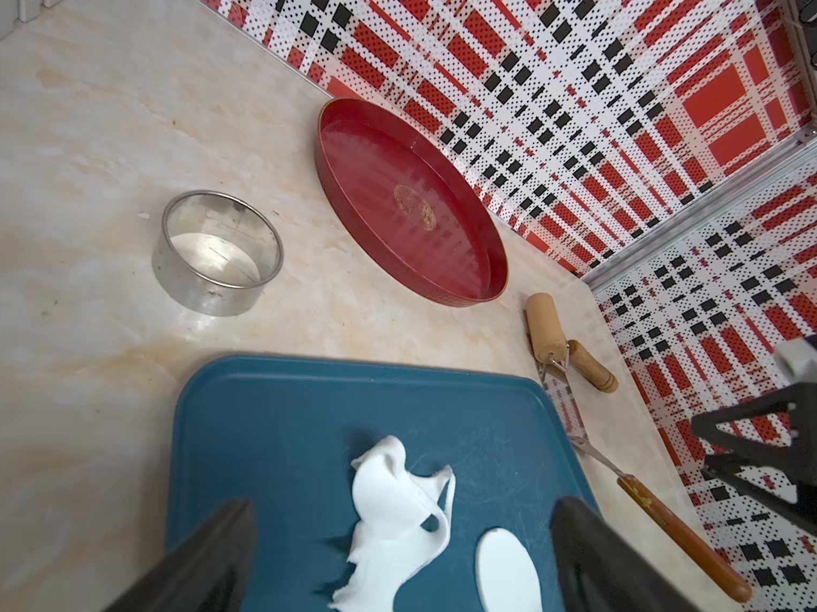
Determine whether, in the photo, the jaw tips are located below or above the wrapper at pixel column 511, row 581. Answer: above
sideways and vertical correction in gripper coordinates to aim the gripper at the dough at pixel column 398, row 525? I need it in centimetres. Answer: 0.1 to the left, 11.6 down
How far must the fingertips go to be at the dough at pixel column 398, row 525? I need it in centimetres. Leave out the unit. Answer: 14.0
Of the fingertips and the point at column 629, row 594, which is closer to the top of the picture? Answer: the fingertips
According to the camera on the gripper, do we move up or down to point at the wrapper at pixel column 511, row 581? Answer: down
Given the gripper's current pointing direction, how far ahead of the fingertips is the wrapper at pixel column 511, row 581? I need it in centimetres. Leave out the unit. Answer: 8.5
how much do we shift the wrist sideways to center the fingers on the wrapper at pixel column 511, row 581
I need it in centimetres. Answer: 8.0 to the right
